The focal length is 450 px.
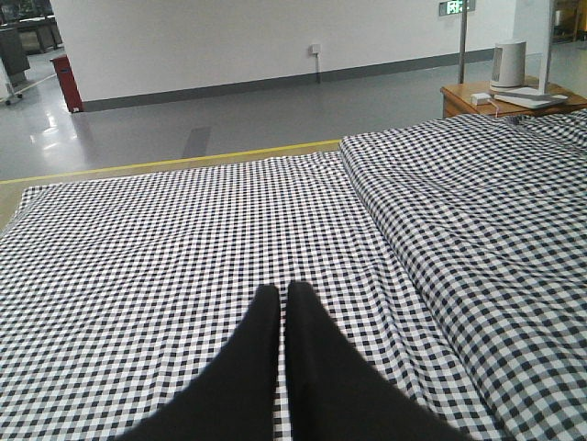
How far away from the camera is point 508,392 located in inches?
21.50

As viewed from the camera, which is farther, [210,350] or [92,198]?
[92,198]

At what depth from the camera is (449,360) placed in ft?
2.16

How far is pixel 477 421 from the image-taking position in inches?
22.51

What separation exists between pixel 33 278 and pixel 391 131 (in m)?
1.02

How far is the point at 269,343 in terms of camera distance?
87 mm

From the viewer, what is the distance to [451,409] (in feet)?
1.95

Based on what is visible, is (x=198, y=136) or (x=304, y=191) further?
(x=198, y=136)

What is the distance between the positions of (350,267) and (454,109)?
1.29m

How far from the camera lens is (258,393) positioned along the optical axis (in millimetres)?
70

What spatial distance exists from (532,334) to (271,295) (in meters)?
0.58

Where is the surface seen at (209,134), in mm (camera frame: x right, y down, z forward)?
(-576, -528, 3588)

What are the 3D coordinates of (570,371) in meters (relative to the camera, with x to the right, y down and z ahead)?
(0.329, 0.194, 0.524)

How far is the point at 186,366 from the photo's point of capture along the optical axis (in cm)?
71.6

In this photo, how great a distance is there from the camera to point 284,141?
324.6 centimetres

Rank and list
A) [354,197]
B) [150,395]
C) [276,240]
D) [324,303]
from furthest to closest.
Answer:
1. [354,197]
2. [276,240]
3. [324,303]
4. [150,395]

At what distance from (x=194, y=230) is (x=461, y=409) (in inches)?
28.11
